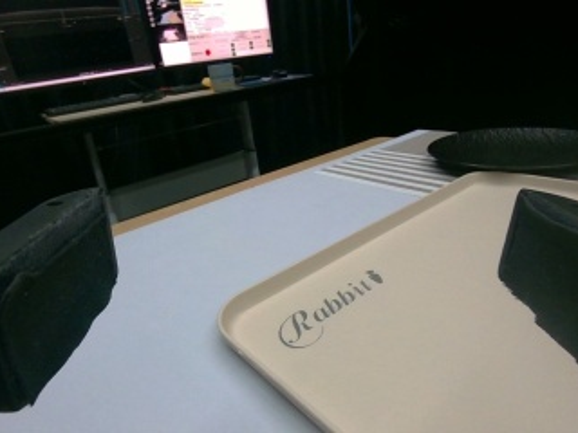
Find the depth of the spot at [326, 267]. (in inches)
12.9in
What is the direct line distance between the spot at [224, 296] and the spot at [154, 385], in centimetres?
9.3cm
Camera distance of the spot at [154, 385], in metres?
0.234m
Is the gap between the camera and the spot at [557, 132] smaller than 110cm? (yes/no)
yes
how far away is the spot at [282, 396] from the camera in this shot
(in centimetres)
21.7cm
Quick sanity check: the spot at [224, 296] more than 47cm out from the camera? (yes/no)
no
